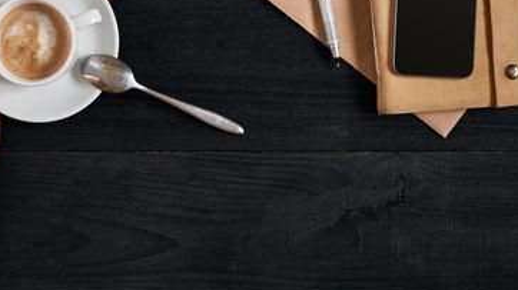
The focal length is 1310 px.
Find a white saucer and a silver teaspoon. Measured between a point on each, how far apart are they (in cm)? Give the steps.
White saucer: pixel (88, 40), depth ≈ 112.2 cm
Silver teaspoon: pixel (126, 80), depth ≈ 111.4 cm
Gap in the image plane ≈ 4.8 cm
Depth gap = 112.2 − 111.4 = 0.8 cm
Distance = √(gap in the image plane² + depth gap²) = √(4.8² + 0.8²) = 4.9 cm
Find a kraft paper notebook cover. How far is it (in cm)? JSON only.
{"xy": [490, 16], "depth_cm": 113.1}
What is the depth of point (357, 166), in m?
1.149
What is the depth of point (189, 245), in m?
1.150
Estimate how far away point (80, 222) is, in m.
1.150
